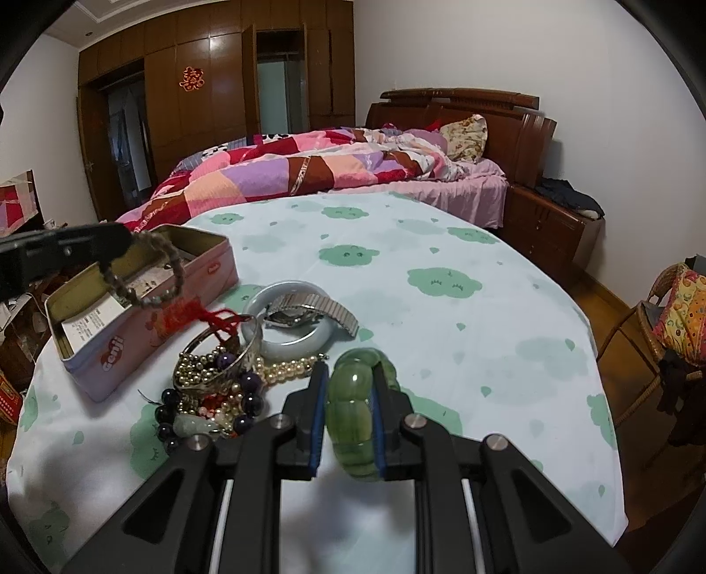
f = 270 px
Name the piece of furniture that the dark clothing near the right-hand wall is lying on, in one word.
Nightstand

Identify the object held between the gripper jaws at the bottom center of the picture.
It is a green beaded bracelet.

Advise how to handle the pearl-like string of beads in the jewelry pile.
Lift it slowly and gently so the string doesn't snag on the other jewelry or break.

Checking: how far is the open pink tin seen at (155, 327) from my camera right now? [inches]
about 7.2 inches

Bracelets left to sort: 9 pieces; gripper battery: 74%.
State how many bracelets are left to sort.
9 pieces

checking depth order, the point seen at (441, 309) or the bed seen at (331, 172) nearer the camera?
the point seen at (441, 309)

